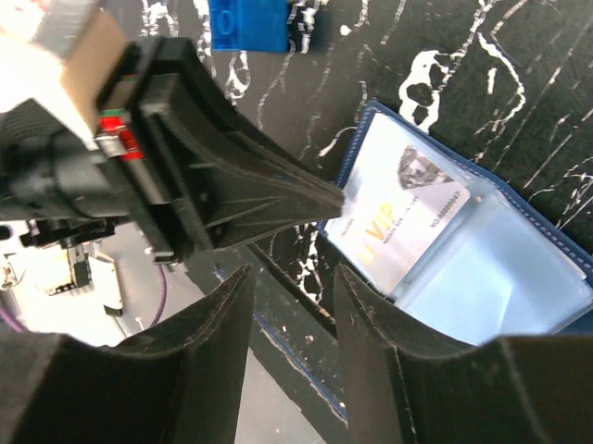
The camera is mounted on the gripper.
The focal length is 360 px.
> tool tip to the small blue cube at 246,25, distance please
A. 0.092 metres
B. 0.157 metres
B.
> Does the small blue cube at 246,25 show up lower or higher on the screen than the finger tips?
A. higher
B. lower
A.
